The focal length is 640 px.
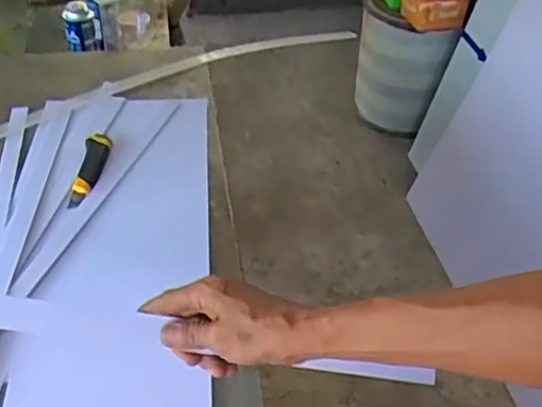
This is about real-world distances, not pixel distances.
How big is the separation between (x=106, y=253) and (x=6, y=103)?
411 mm

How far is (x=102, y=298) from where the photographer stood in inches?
33.34

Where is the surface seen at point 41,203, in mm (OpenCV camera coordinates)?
(-339, 0, 953)

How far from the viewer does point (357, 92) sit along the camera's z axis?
252.4 centimetres

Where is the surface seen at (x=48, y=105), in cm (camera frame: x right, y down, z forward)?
(-38.4, -16.8, 110.7)

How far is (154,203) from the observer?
93.5cm

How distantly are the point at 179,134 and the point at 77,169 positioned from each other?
0.17m

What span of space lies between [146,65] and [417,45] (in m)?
1.35

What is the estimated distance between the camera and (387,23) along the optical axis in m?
2.29

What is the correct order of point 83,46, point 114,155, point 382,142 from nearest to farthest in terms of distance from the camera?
1. point 114,155
2. point 83,46
3. point 382,142

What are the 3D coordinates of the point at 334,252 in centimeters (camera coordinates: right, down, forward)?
(19.9, 15.4, 200.5)

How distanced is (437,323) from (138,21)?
1.25m

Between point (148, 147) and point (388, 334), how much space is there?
25.27 inches

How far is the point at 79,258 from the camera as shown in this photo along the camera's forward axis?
883 millimetres

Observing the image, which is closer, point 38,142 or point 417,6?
point 38,142

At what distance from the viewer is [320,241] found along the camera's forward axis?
2.02 metres

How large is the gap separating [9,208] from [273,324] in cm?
60.1

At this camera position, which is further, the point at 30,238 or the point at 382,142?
the point at 382,142

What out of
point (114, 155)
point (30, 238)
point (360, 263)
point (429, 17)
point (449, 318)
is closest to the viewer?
point (449, 318)

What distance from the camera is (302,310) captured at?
1.564 ft

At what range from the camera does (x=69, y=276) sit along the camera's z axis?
0.86 metres

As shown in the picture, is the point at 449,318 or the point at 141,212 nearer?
the point at 449,318

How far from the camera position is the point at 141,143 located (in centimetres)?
102.4
